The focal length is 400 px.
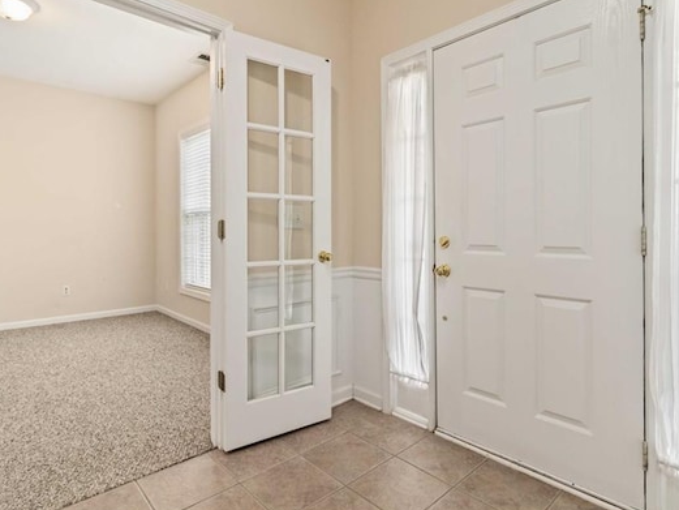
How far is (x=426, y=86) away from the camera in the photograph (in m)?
2.24

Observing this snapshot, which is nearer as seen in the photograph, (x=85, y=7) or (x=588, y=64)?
(x=588, y=64)

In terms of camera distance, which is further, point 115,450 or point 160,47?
point 160,47

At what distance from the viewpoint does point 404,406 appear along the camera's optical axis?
244 centimetres

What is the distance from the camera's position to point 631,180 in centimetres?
154

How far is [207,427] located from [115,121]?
4567 mm

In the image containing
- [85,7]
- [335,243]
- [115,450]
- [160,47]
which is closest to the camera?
[115,450]

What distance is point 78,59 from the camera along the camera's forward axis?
4.12 m

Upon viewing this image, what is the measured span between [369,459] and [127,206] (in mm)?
4857

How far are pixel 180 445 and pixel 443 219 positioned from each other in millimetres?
1862

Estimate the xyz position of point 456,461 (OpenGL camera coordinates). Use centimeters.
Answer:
(58, -102, -194)

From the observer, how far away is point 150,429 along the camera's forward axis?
228cm

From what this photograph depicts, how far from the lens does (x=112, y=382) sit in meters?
3.03

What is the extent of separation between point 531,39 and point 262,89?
4.43 feet

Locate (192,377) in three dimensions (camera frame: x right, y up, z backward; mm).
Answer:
(-1169, -974, -3165)

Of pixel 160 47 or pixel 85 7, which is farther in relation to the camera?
pixel 160 47

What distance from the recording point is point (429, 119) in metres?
2.22

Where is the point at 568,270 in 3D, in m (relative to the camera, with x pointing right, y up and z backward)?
(0.99, -0.07, -1.70)

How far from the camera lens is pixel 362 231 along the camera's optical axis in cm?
266

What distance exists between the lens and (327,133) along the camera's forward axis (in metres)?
2.40

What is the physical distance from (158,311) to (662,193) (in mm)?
5634

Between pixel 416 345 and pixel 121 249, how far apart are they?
15.0 ft

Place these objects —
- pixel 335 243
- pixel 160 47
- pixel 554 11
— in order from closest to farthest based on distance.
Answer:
pixel 554 11 < pixel 335 243 < pixel 160 47
